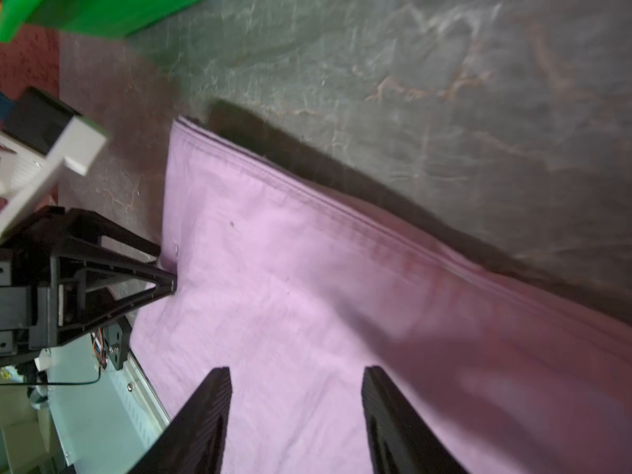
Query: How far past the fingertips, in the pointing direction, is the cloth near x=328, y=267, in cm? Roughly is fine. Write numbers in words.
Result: Five centimetres
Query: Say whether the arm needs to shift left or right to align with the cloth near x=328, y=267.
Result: Right
